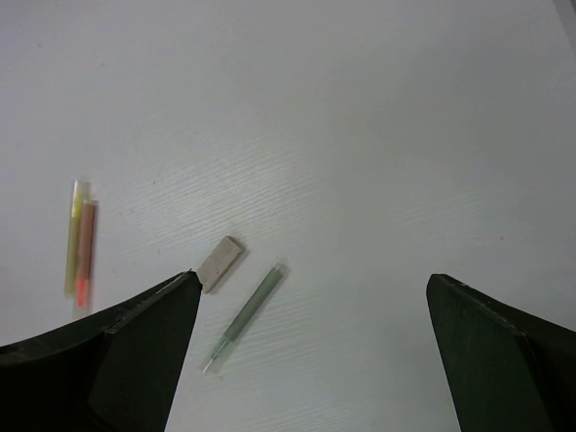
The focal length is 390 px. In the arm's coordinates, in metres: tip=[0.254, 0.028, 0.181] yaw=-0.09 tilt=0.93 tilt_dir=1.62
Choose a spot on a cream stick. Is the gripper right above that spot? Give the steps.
Cream stick: pixel (75, 235)
Where the gripper would land: (353, 263)
Gap right in the image ≈ -0.276 m
Gap up in the image ≈ 0.028 m
Image right, in the arm's axes = (cos(yaw), sin(yaw)) = (cos(-0.09), sin(-0.09)) = (0.996, -0.090)
Image up, in the arm's axes = (-sin(yaw), cos(yaw)) = (0.090, 0.996)
Move = gap right × image right + gap up × image up = -0.276 × (0.996, -0.090) + 0.028 × (0.090, 0.996) = (-0.272, 0.053) m
New position = tip + move = (0.254, 0.028) + (-0.272, 0.053) = (-0.018, 0.081) m
Length of the move = √((-0.272)² + 0.053²) = 0.277 m
Lined up (within 0.02 m)? 0.277 ≥ 0.02, so no
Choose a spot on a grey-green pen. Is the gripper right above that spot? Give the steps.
Grey-green pen: pixel (244, 318)
Where the gripper would land: (353, 263)
Gap right in the image ≈ -0.096 m
Gap up in the image ≈ -0.048 m
Image right, in the arm's axes = (cos(yaw), sin(yaw)) = (cos(-0.09), sin(-0.09)) = (0.996, -0.090)
Image up, in the arm's axes = (-sin(yaw), cos(yaw)) = (0.090, 0.996)
Move = gap right × image right + gap up × image up = -0.096 × (0.996, -0.090) + (-0.048) × (0.090, 0.996) = (-0.100, -0.039) m
New position = tip + move = (0.254, 0.028) + (-0.100, -0.039) = (0.154, -0.011) m
Length of the move = √((-0.100)² + (-0.039)²) = 0.107 m
Lined up (within 0.02 m)? 0.107 ≥ 0.02, so no
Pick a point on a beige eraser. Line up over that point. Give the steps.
Beige eraser: pixel (221, 261)
Where the gripper would land: (353, 263)
Gap right in the image ≈ -0.117 m
Gap up in the image ≈ 0.003 m
Image right, in the arm's axes = (cos(yaw), sin(yaw)) = (cos(-0.09), sin(-0.09)) = (0.996, -0.090)
Image up, in the arm's axes = (-sin(yaw), cos(yaw)) = (0.090, 0.996)
Move = gap right × image right + gap up × image up = -0.117 × (0.996, -0.090) + 0.003 × (0.090, 0.996) = (-0.116, 0.014) m
New position = tip + move = (0.254, 0.028) + (-0.116, 0.014) = (0.138, 0.042) m
Length of the move = √((-0.116)² + 0.014²) = 0.117 m
Lined up already (within 0.02 m)? 0.117 ≥ 0.02, so no
